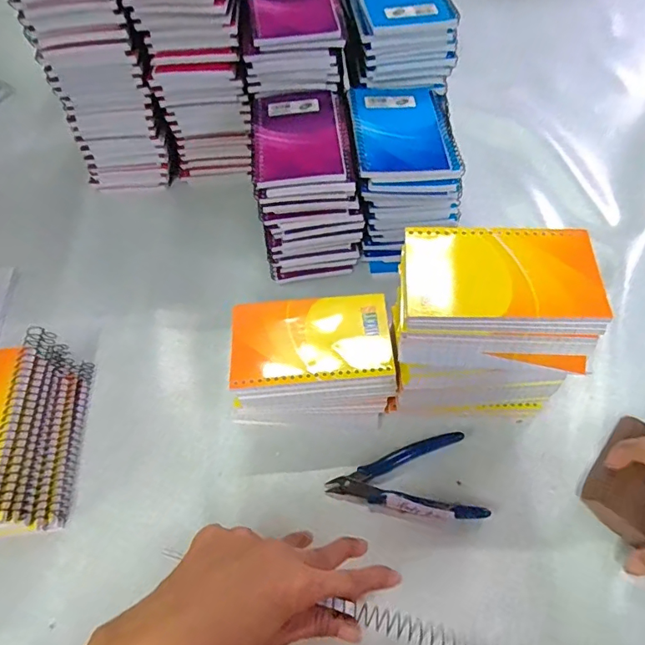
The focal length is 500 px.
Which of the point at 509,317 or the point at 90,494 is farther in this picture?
the point at 90,494

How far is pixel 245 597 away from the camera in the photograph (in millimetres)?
248

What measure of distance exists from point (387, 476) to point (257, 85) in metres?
0.408

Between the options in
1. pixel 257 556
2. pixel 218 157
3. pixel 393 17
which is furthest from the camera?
pixel 218 157

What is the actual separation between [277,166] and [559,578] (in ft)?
1.355

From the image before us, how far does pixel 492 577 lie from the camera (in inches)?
14.00

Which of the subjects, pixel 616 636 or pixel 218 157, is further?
pixel 218 157

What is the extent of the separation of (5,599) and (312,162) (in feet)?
1.416

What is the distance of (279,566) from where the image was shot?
0.263 m

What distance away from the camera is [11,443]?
36.3 cm

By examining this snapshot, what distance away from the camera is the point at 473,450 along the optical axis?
401mm

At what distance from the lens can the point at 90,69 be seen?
52.3 centimetres

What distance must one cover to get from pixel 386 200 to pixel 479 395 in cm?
20.6

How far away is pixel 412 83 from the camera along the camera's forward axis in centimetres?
53.3

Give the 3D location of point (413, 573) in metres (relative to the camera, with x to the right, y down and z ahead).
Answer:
(0.069, 0.190, 0.362)

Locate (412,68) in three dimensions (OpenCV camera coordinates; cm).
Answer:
(9.4, -25.9, 52.0)

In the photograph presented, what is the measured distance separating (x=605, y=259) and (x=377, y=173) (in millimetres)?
268

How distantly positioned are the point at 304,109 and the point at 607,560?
1.571 feet

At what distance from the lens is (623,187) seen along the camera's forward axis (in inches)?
23.23

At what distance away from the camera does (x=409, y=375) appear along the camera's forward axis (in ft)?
1.235

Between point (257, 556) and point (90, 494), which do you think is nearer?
point (257, 556)

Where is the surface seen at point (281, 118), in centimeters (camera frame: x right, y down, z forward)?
(-3.9, -20.3, 50.9)

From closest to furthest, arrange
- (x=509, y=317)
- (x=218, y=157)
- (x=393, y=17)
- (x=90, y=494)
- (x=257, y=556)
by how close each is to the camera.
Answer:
(x=257, y=556) < (x=509, y=317) < (x=90, y=494) < (x=393, y=17) < (x=218, y=157)
